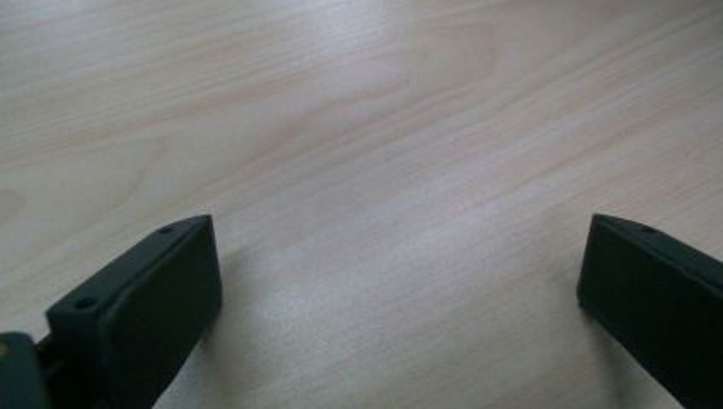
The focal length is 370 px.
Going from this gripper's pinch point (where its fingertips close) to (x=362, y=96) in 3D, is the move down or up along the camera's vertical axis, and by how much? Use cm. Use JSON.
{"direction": "up", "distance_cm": 4.6}

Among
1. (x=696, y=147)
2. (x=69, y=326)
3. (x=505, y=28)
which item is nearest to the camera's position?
(x=69, y=326)

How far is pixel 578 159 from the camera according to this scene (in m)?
0.120

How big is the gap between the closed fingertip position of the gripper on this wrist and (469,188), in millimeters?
27

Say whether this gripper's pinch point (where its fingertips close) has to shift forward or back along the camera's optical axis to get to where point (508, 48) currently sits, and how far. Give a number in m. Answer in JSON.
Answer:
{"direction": "forward", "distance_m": 0.028}

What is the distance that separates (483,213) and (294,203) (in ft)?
0.188

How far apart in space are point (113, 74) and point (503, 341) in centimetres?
15.8

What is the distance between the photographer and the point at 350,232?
109mm

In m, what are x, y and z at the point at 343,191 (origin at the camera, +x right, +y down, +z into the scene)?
(-0.006, -0.004, 0.115)

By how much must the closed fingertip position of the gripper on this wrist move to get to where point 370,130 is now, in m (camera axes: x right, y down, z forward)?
(-0.007, -0.033, 0.011)

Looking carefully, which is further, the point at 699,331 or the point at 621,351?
the point at 621,351

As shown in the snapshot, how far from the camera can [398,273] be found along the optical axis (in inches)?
4.09

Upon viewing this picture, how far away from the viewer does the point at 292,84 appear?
0.134m

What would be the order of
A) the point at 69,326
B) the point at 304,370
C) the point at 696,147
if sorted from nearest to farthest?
the point at 69,326 < the point at 304,370 < the point at 696,147

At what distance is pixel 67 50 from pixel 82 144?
1.85 inches

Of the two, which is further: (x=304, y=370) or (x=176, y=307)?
(x=304, y=370)

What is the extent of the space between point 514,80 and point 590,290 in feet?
0.267

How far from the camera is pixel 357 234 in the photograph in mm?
109

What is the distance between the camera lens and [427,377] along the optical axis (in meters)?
0.092

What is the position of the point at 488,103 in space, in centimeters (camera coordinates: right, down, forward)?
(4.5, -3.6, 13.0)

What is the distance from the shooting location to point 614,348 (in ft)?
0.309

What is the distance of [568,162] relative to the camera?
12.0 centimetres

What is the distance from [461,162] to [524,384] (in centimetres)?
6.5

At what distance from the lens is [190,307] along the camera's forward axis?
0.073 metres

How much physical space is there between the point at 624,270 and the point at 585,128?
0.229 ft

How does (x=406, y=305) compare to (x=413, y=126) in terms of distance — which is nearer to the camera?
(x=406, y=305)

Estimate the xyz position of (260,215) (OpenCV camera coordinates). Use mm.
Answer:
(-31, 3, 111)
